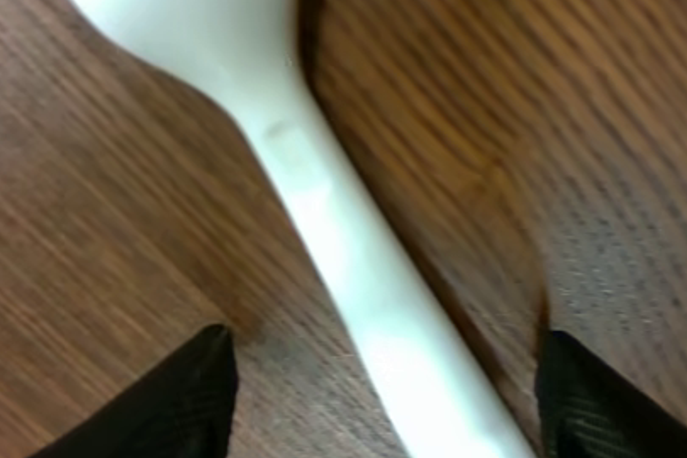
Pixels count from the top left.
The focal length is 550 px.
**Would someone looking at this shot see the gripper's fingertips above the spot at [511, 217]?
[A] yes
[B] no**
B

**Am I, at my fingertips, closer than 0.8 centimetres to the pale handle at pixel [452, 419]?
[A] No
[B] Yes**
A

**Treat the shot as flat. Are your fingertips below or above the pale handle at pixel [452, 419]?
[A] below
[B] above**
B

